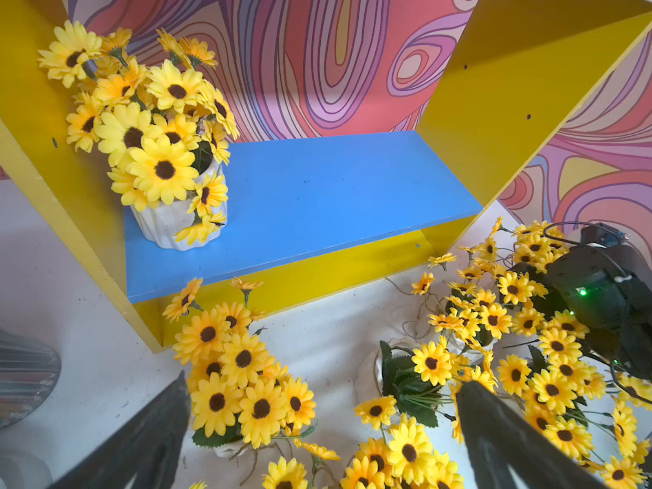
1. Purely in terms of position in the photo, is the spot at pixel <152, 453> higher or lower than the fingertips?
The spot at pixel <152, 453> is lower in the photo.
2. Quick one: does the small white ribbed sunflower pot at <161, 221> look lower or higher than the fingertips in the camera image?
The small white ribbed sunflower pot at <161, 221> is higher in the camera image.
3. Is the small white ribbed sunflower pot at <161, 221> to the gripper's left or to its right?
Left, as far as I can tell.
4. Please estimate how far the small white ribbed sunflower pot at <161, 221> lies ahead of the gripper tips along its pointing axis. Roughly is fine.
Estimated 17 centimetres.
